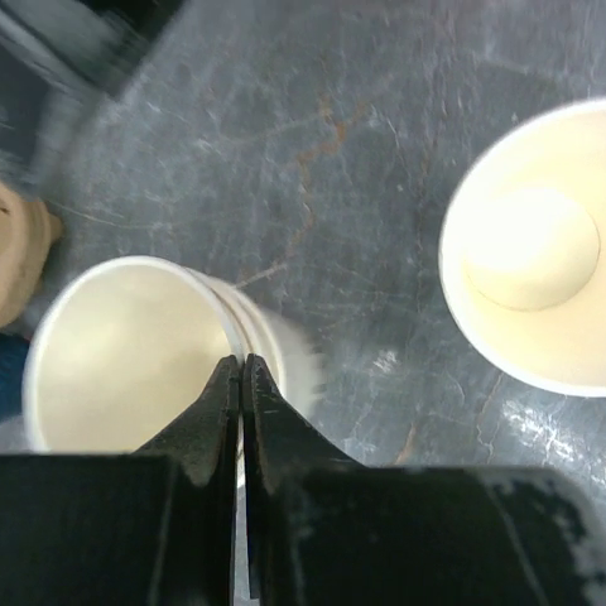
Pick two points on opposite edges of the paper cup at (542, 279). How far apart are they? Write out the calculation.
Physical size ~ 8.3 cm
Edges: (542, 116), (542, 388)
Size in pixels = 388 - 116 = 272 px
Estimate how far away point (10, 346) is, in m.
0.34
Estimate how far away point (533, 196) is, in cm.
24.2
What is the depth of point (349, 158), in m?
0.27
